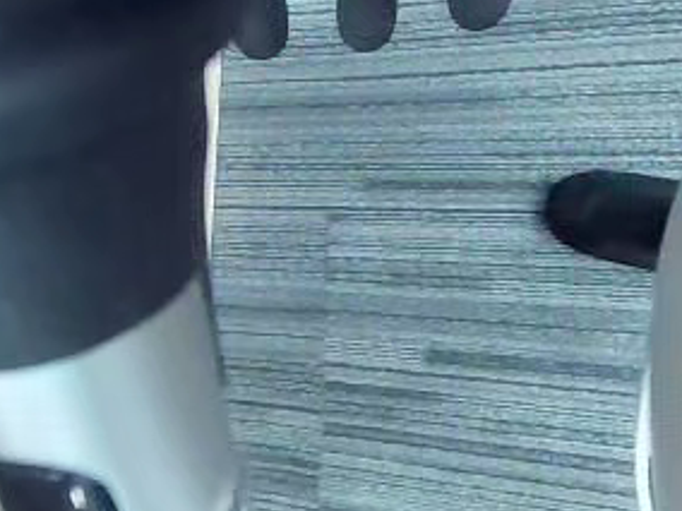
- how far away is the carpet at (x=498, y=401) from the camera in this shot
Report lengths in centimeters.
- That's 60.0 centimeters.
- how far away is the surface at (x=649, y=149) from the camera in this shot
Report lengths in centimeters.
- That's 56.9 centimeters.
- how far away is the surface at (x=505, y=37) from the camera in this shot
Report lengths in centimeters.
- That's 60.1 centimeters.
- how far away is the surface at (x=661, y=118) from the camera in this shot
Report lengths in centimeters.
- That's 56.7 centimeters.
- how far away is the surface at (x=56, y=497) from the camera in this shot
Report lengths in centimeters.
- That's 5.7 centimeters.
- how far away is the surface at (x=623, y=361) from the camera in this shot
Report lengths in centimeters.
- That's 57.4 centimeters.
